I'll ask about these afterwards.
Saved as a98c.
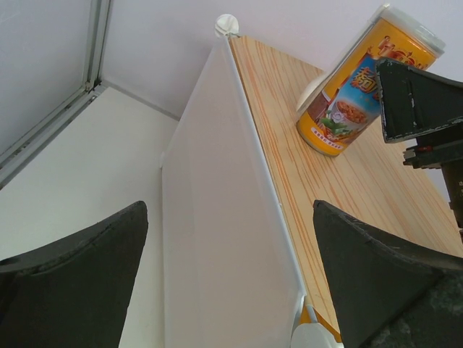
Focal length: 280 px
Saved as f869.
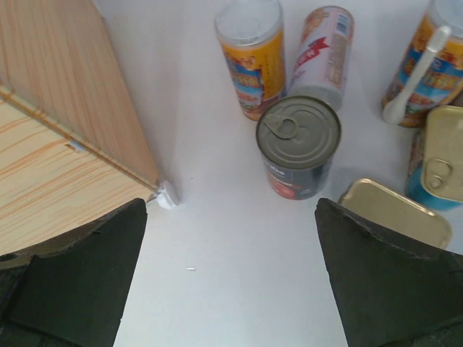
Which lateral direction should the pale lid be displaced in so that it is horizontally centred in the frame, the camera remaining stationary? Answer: Left
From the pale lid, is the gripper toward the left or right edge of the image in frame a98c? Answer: Left
